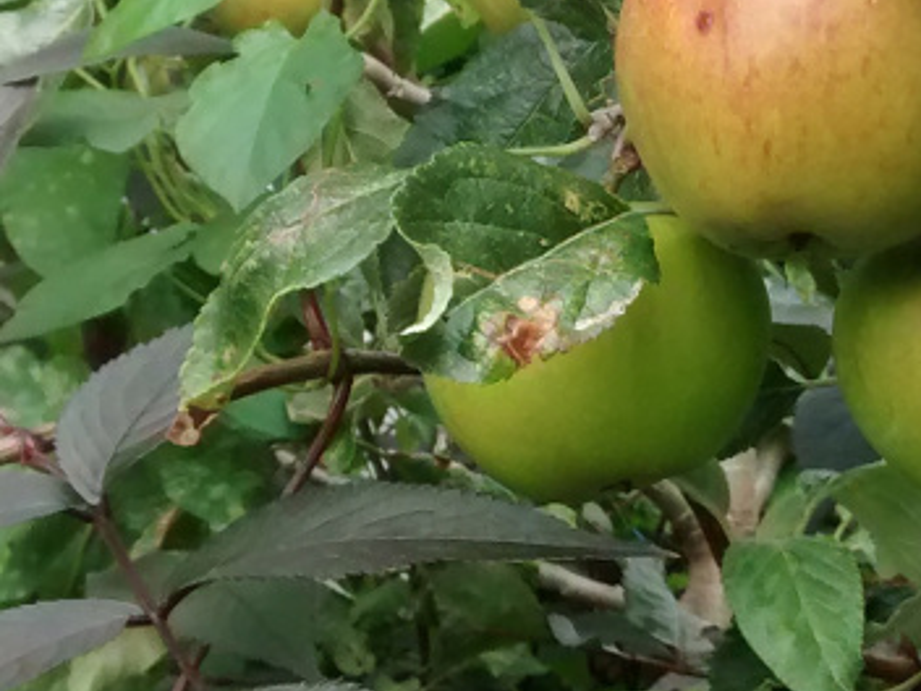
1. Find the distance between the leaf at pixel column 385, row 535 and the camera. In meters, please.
0.417 meters
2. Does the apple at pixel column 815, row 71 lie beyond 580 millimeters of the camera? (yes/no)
no
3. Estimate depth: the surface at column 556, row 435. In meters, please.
0.403 meters
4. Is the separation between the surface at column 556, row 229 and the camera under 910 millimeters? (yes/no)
yes
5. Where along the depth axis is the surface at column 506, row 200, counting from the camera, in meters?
0.377 meters
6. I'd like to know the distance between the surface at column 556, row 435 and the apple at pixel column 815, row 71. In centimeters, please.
9.5 centimeters
